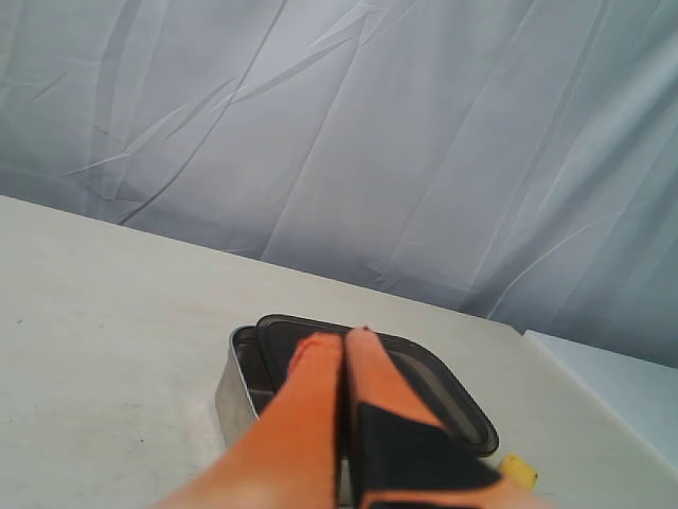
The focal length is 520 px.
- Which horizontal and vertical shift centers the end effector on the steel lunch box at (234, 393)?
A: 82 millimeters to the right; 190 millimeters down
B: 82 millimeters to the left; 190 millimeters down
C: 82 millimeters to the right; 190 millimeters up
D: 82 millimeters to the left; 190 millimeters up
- B
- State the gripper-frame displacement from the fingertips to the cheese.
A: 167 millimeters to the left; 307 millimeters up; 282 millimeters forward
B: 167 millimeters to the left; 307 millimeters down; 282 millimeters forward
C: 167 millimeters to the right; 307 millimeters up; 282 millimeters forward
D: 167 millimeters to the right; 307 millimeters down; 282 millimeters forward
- D
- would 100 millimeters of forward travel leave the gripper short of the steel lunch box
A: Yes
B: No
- A
